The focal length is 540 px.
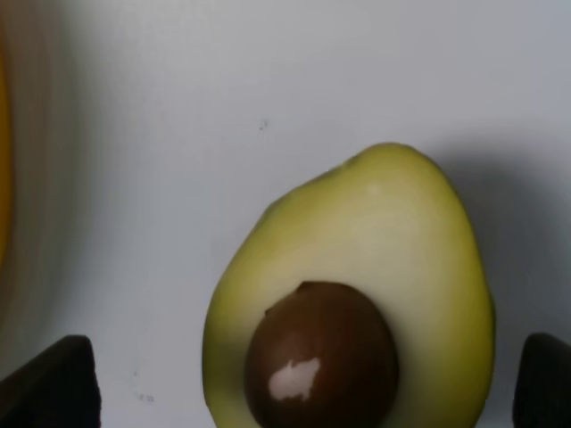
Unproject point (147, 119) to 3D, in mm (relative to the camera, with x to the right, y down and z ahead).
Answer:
(-36, -26, 143)

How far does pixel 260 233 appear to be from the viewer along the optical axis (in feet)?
0.378

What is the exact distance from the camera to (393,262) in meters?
0.104

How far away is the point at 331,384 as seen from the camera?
0.098m

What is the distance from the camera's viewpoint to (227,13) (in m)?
0.130

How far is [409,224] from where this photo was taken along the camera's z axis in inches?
4.03

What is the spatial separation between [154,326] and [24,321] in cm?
4.2

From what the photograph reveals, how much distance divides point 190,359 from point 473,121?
10.8 cm

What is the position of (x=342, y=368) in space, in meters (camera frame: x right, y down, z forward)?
(0.011, 0.028, 0.099)

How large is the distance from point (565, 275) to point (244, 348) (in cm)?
8.2

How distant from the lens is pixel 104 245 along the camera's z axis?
16.0 cm

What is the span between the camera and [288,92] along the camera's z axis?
13.3 centimetres

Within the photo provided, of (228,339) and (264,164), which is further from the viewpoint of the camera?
(264,164)

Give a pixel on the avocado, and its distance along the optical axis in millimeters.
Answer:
(357, 303), 105 millimeters

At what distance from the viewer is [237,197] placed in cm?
14.6

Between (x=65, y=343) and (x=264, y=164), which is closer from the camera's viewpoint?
(x=65, y=343)

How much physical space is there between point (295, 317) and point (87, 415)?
0.164 ft
